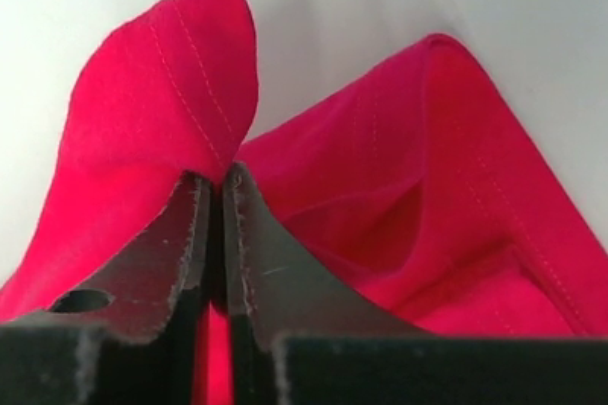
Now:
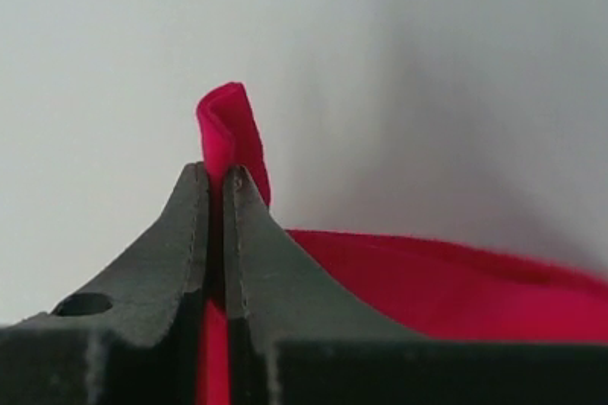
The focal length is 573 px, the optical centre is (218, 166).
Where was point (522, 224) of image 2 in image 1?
[343, 33]
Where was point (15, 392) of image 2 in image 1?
on the gripper
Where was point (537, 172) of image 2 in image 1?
out of view
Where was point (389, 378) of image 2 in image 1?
on the gripper
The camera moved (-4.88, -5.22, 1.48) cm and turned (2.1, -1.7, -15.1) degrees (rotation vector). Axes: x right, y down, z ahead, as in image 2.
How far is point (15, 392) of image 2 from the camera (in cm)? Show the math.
Match in image 1: it moves with the camera, so can't triangulate
Depth by eye: about 3.4 cm
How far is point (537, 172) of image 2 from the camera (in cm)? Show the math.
Match in image 1: out of view, so can't triangulate
Depth by eye: about 21.6 cm
